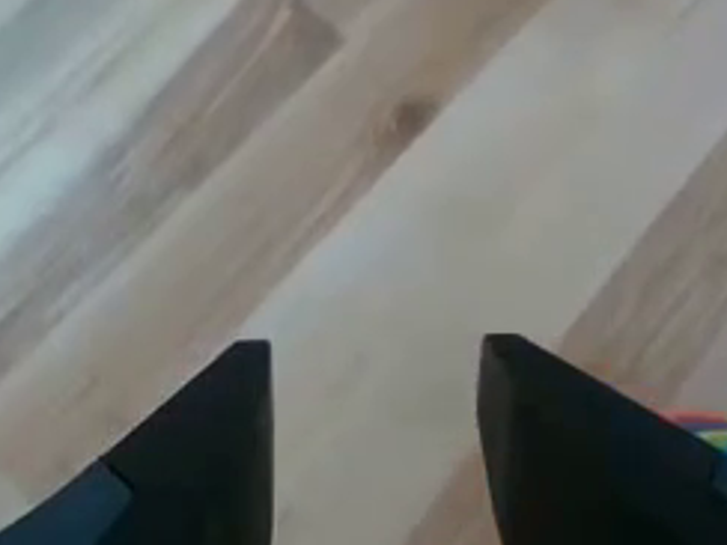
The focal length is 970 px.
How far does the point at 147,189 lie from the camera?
0.323 meters

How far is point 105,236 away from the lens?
317 millimetres

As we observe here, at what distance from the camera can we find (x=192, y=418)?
83mm

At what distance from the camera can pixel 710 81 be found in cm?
39.3

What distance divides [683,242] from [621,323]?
1.67 inches

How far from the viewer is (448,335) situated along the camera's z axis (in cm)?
34.5

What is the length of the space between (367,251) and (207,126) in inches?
2.81

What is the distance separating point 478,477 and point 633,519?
0.901 ft

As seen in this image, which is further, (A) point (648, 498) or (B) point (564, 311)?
(B) point (564, 311)

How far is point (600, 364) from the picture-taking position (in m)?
0.360

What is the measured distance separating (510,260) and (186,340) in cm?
12.1

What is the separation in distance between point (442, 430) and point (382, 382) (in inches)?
1.04

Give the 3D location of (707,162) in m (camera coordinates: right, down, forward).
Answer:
(0.134, -0.044, 0.387)

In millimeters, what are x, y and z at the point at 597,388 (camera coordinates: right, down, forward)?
(22, 11, 93)

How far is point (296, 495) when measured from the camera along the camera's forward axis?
32.2 centimetres

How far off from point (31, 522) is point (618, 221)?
33.0 cm

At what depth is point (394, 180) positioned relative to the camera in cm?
34.9

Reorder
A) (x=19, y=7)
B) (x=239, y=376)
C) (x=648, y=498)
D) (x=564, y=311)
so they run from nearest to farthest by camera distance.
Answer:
(x=648, y=498) → (x=239, y=376) → (x=19, y=7) → (x=564, y=311)

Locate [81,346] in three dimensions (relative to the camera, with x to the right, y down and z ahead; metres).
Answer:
(-0.092, 0.024, 0.309)

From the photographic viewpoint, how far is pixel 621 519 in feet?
0.241

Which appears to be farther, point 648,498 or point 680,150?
point 680,150

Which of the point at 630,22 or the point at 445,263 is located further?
the point at 630,22

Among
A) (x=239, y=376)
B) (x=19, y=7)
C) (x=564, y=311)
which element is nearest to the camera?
(x=239, y=376)
